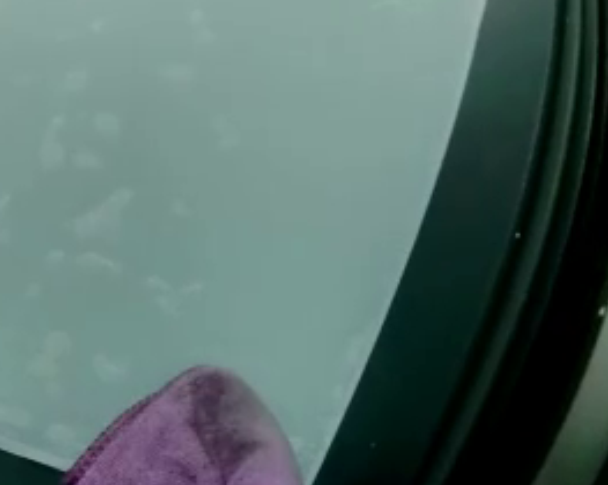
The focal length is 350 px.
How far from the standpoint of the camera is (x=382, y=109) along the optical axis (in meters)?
0.16

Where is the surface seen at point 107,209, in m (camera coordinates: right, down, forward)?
(-0.072, -0.016, 0.124)

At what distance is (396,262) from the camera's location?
0.496ft

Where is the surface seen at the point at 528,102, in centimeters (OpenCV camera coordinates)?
(8.0, -5.5, 12.1)

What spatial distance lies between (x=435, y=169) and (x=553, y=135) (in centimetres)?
5.8

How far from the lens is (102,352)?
0.12 metres

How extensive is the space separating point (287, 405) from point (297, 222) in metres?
0.07

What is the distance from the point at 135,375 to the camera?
11.9 centimetres

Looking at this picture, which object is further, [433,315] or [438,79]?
[438,79]

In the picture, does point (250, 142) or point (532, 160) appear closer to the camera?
point (532, 160)

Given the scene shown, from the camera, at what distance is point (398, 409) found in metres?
0.11

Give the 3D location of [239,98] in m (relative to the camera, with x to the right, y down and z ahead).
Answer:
(-0.024, -0.058, 0.141)

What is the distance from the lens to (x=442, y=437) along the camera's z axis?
3.50 inches

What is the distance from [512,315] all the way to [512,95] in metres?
0.09

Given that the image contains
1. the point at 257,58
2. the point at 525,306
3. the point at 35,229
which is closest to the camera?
the point at 525,306

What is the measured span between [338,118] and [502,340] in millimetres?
106

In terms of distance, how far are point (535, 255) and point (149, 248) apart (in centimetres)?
12.8

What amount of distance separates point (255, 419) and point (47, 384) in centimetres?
8.6

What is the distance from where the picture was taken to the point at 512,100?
0.13 meters

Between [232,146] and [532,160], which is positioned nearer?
[532,160]

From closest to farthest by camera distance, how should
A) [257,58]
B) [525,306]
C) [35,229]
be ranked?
[525,306] < [35,229] < [257,58]

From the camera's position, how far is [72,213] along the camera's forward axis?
0.12 meters

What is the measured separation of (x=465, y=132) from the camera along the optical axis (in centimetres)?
15.1
